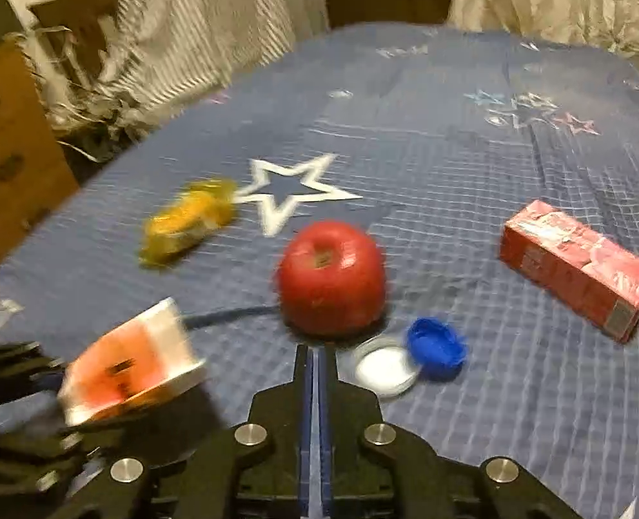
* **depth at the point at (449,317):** 24.7 centimeters
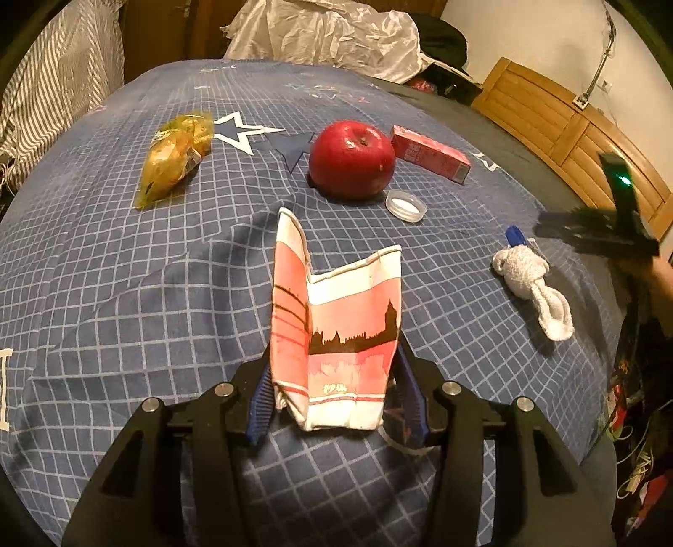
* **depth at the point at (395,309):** 10.6 centimeters
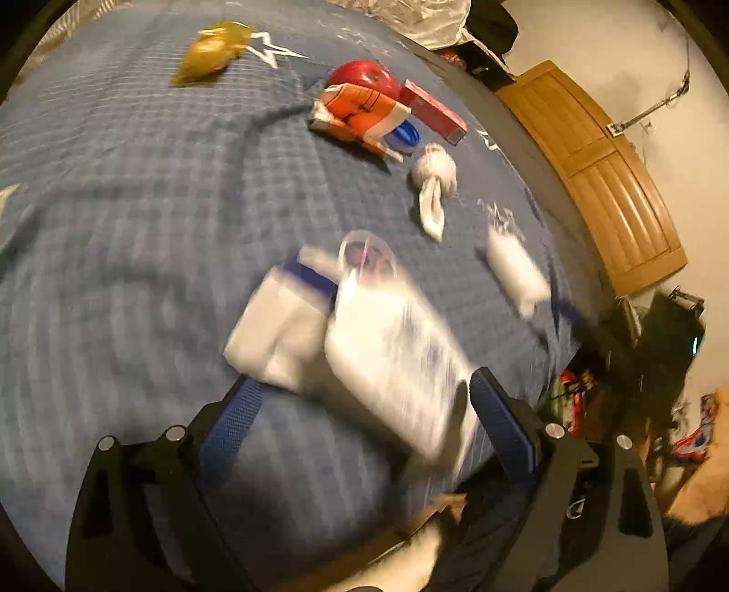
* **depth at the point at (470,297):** 20.8 centimeters
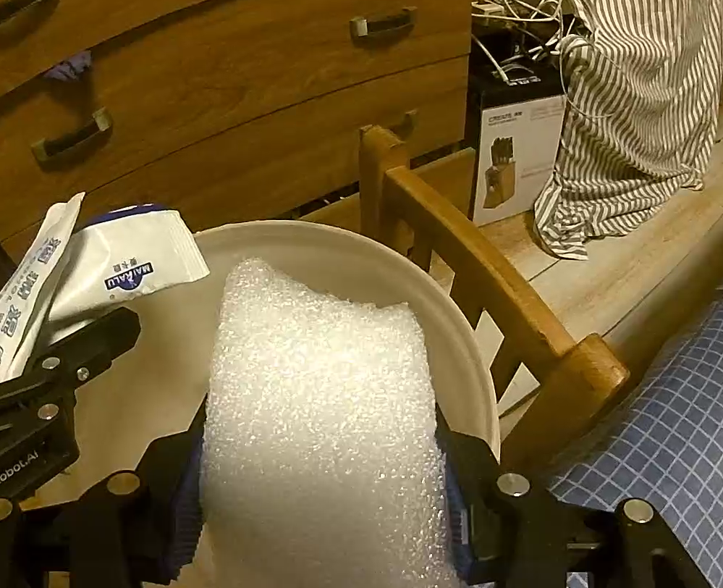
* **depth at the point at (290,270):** 26.5 centimeters
